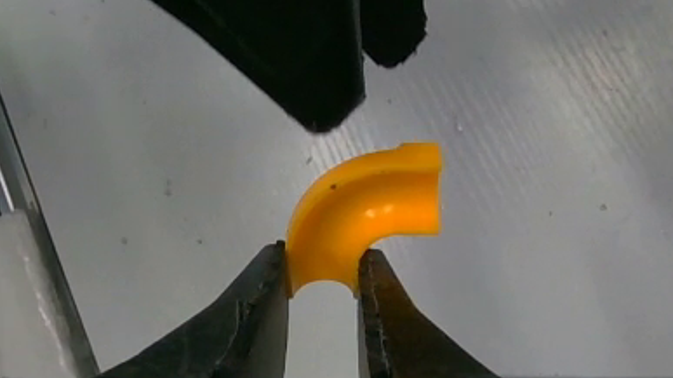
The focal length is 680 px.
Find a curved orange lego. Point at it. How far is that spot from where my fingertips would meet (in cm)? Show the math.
Where the fingertips would meet: pixel (323, 262), depth ≈ 14.9 cm
Curved orange lego: pixel (374, 197), depth ≈ 13.1 cm
Forward = object depth - fingertip depth = 13.1 - 14.9 = -1.8 cm
Right of the fingertips ≈ 1.0 cm
Down from the fingertips ≈ -1.5 cm
Distance = √(forward² + right² + down²) = √((-1.8)² + 1.0² + (-1.5)²) = 2.5 cm
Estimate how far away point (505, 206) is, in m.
0.316
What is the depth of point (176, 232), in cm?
37.2
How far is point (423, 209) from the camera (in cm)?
13.2
